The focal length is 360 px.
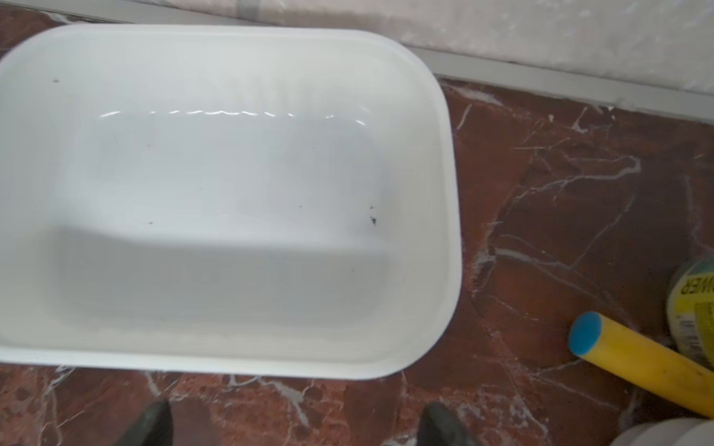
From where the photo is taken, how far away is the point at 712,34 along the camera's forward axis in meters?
0.285

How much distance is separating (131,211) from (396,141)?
0.583ft

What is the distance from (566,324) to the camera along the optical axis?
0.247 meters

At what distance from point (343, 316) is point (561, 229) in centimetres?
15.1

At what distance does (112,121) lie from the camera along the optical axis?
22.3 centimetres

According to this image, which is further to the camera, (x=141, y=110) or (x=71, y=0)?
(x=71, y=0)

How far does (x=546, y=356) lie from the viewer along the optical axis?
240mm

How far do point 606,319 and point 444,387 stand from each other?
0.094m

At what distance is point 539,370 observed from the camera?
9.35 inches

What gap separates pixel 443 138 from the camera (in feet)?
0.616

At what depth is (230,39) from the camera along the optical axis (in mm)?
186

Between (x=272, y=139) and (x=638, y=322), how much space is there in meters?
0.250

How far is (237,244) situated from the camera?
0.222 meters

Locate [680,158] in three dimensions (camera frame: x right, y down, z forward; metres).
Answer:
(0.213, -0.042, 0.288)

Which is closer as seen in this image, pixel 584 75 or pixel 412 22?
pixel 412 22

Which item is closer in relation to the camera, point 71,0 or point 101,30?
point 101,30

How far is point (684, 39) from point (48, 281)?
0.447m

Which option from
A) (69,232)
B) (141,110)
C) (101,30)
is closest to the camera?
(101,30)

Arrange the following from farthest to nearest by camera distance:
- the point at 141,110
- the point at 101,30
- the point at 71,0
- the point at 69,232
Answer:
the point at 71,0, the point at 141,110, the point at 69,232, the point at 101,30

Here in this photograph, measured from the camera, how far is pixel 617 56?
1.000 ft

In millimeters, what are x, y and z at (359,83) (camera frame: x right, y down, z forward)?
(0, -79, 219)

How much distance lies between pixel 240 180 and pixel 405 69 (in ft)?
0.392

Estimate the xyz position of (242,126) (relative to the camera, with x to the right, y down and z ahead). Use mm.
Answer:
(-80, -63, 238)
